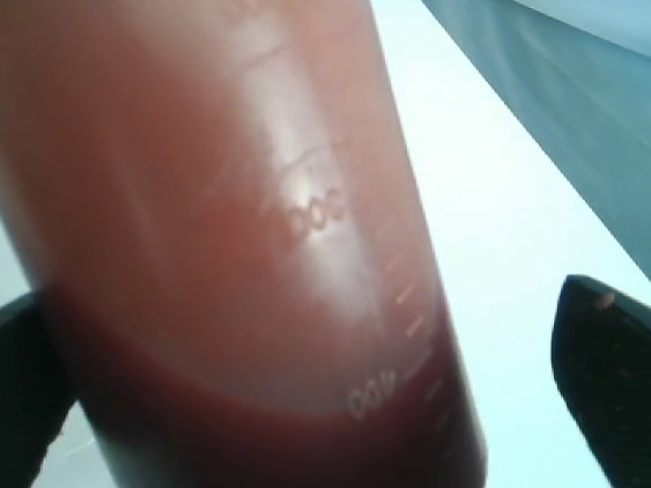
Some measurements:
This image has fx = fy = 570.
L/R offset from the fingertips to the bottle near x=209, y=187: 0.7 inches to the left
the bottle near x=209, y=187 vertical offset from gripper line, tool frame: 1.8 inches up
